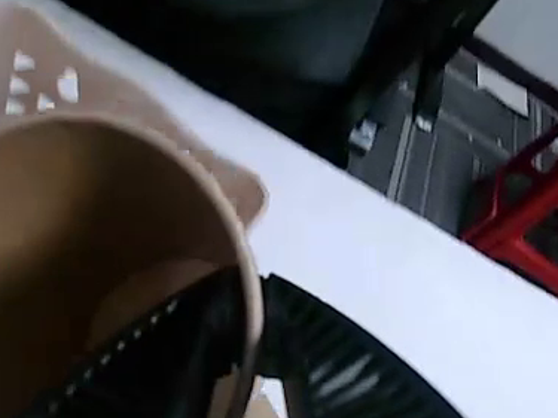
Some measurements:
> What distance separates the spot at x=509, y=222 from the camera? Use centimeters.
162
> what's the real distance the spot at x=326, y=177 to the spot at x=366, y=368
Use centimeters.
44
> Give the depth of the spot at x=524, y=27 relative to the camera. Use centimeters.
209
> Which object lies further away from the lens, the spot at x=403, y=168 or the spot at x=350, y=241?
spot at x=403, y=168
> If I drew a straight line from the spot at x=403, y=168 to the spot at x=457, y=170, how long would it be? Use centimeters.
19
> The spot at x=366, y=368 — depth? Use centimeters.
10
